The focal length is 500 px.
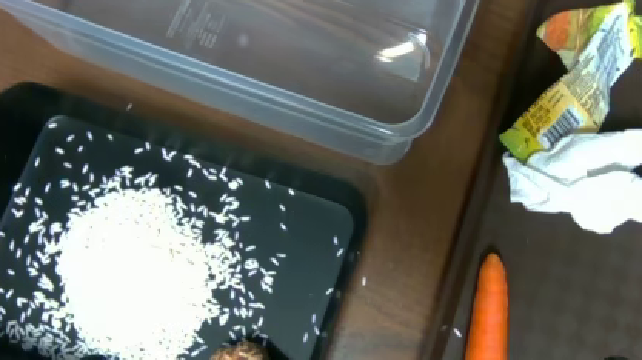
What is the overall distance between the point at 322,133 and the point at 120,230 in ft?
0.538

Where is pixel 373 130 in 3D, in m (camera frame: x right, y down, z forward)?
(0.029, -0.027, 0.275)

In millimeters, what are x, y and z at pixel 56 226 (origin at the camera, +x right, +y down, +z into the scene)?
(-192, 35, 375)

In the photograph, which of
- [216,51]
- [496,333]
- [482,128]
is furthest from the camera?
[216,51]

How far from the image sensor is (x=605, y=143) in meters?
0.312

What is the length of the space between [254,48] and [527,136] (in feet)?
0.698

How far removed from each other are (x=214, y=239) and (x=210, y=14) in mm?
179

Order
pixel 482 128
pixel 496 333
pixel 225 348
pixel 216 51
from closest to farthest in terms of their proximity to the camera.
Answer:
pixel 496 333 → pixel 225 348 → pixel 482 128 → pixel 216 51

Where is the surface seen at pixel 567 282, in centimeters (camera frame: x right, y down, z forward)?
(17.0, 7.0, 32.9)

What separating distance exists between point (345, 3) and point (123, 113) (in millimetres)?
188

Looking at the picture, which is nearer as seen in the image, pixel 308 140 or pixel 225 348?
pixel 225 348

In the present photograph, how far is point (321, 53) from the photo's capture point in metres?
0.388

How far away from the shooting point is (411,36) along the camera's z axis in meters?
0.383

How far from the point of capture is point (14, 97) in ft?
1.222

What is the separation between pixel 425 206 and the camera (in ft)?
1.159

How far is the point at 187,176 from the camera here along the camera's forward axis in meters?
0.375

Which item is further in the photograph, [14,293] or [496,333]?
[14,293]

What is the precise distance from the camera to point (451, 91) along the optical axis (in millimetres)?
373

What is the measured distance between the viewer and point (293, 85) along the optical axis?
0.384 m

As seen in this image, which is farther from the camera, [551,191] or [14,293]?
[14,293]

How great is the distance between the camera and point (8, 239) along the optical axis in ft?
1.233

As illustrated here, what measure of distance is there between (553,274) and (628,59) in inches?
6.49

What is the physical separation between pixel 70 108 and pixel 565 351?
398 millimetres
